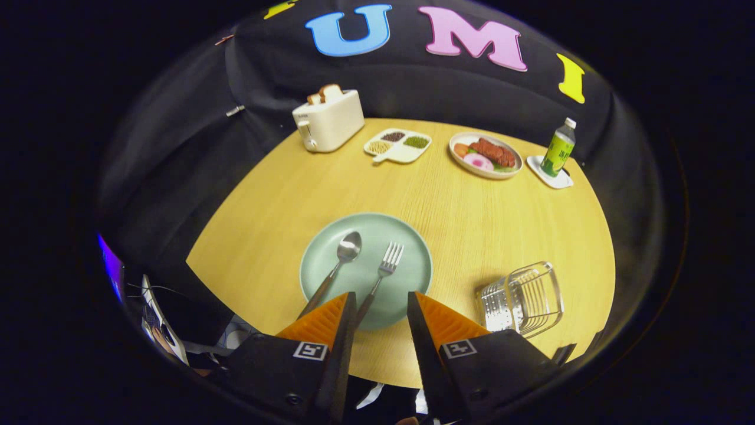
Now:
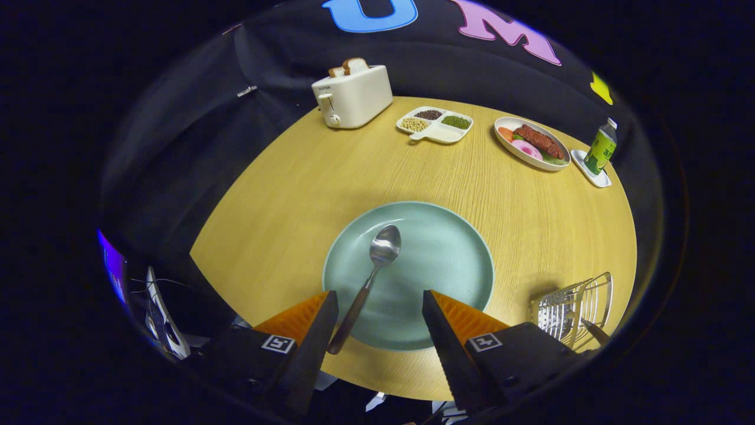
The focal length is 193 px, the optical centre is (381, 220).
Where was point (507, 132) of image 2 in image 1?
[462, 147]
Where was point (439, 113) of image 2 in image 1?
[402, 134]
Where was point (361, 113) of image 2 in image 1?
[335, 138]
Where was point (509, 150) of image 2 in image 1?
[460, 164]
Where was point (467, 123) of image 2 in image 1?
[426, 142]
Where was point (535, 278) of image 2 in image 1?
[479, 272]
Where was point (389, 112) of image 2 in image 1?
[359, 135]
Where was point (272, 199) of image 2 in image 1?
[260, 213]
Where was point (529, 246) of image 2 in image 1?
[473, 246]
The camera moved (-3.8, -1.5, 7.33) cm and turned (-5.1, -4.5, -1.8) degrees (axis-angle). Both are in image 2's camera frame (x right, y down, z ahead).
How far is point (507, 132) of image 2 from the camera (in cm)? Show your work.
In image 1: (462, 147)
Lens distortion: too large to triangulate
Depth: about 34.1 cm
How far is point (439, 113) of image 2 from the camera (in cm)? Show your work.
In image 1: (402, 134)
Lens distortion: too large to triangulate
Depth: about 41.3 cm
